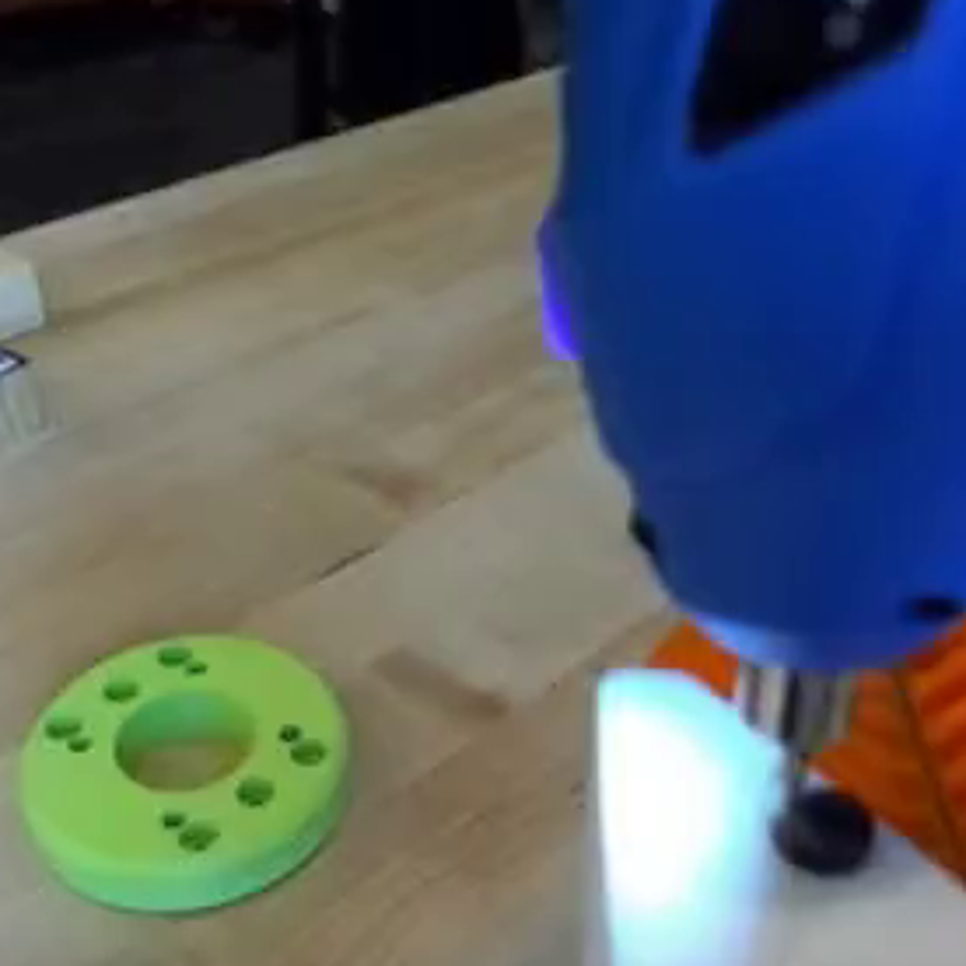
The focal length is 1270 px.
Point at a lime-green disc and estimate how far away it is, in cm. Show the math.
Location: (159, 848)
Opposite edges: (22, 775), (344, 775)
Span in pixels = 344 - 22 = 322 px
Actual span ≈ 8.8 cm
Depth = focal length · actual span / span in pixels = 1270 · 8.8 / 322 = 34.7 cm
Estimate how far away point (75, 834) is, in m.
0.34
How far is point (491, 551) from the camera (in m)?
0.47
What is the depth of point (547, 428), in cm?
53.3
